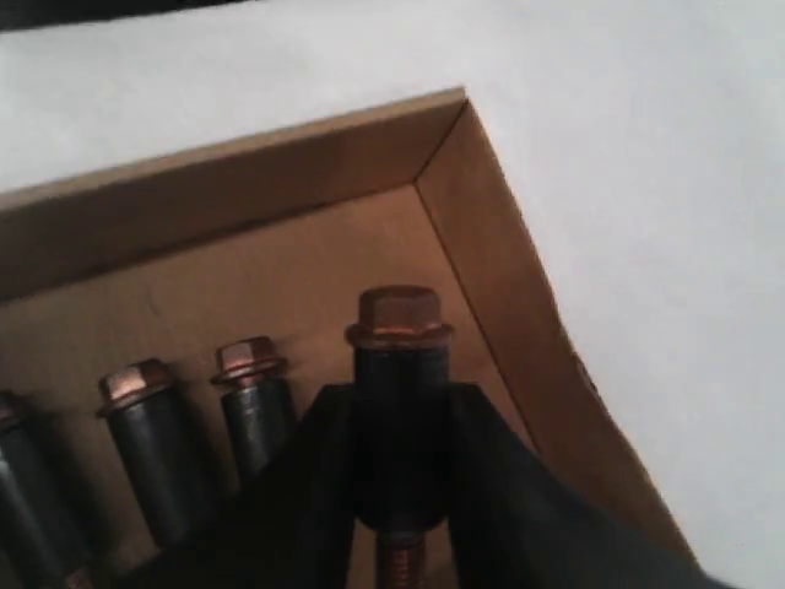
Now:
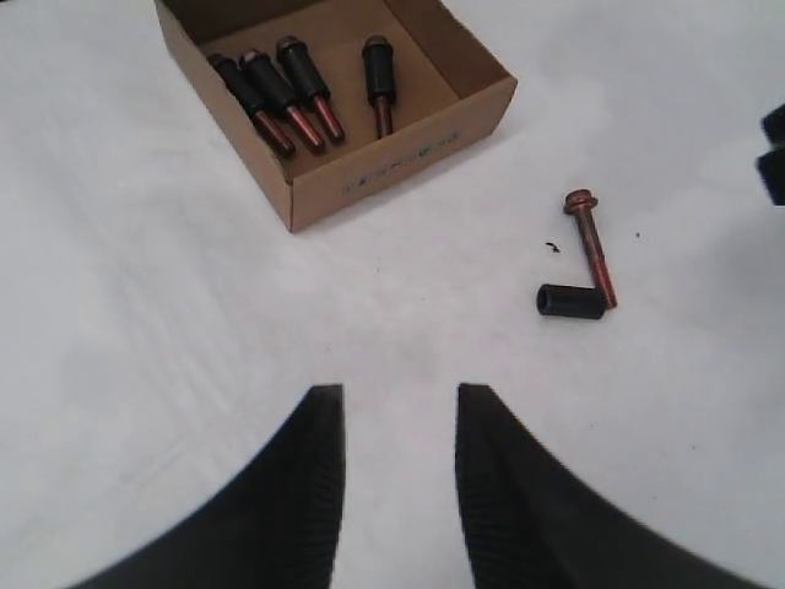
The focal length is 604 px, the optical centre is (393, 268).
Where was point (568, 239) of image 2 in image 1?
out of view
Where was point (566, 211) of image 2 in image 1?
out of view
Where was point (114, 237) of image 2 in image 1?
out of view
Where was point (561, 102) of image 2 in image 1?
[742, 507]
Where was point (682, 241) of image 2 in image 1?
out of view
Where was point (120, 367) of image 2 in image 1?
out of view
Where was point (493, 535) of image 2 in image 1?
on the gripper
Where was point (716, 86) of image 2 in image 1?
out of view
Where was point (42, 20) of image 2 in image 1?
out of view
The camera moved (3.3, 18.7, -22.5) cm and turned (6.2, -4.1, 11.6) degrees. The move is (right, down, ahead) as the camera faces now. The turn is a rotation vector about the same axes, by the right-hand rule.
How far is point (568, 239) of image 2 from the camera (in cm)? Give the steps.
Same point in image 1: out of view, so can't triangulate
Depth ~ 36.8 cm
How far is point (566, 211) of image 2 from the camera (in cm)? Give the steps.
Same point in image 1: out of view, so can't triangulate
Depth ~ 37.1 cm
